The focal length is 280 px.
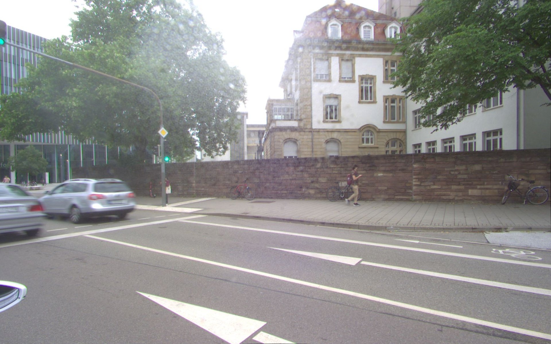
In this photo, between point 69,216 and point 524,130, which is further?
point 524,130

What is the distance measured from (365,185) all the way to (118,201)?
433 inches

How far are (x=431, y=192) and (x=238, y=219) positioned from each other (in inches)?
365

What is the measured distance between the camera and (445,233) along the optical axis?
7.77 meters

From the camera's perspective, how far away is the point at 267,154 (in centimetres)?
3874

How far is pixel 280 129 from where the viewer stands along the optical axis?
30202 millimetres

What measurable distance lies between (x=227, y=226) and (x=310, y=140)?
23.0 meters

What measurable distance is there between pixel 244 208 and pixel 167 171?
9584 millimetres

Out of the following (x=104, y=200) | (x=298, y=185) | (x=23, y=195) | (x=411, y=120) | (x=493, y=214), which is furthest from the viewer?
(x=411, y=120)

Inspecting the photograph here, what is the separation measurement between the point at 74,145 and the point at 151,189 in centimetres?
5251

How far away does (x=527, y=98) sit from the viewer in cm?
1810

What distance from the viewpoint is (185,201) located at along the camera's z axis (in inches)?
664

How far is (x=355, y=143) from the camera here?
31186mm

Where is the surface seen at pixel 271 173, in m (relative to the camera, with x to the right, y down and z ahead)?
(-0.29, -0.19, 16.49)

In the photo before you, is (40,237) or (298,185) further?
(298,185)

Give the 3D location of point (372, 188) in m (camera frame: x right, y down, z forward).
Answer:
(4.92, 0.55, 14.28)

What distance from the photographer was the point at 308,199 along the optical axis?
606 inches

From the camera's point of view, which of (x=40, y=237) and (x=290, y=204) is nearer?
(x=40, y=237)

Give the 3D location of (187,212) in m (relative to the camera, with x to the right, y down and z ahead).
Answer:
(-3.94, 1.51, 12.58)

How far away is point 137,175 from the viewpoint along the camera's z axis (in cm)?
2113

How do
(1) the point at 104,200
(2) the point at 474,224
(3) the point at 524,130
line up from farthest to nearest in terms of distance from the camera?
(3) the point at 524,130 → (1) the point at 104,200 → (2) the point at 474,224

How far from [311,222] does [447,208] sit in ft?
20.3

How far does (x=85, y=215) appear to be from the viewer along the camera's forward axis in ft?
30.3
